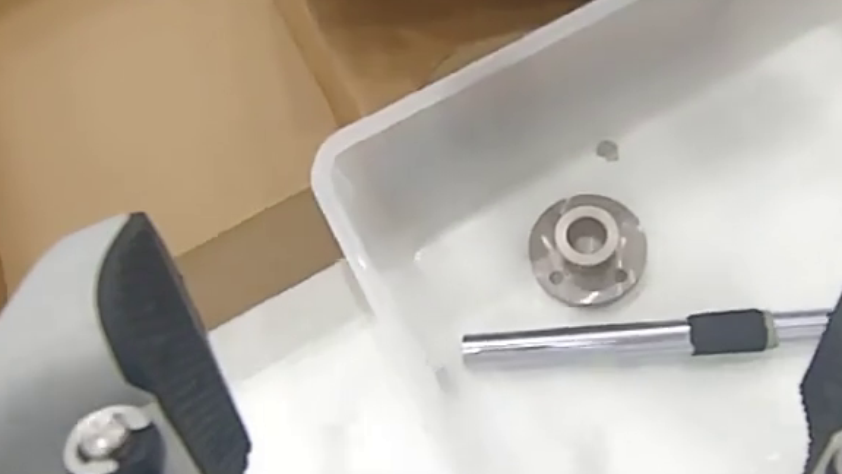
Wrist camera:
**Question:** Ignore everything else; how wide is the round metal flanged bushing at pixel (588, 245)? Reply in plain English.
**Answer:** In reality, the round metal flanged bushing at pixel (588, 245) is 5.7 centimeters wide.

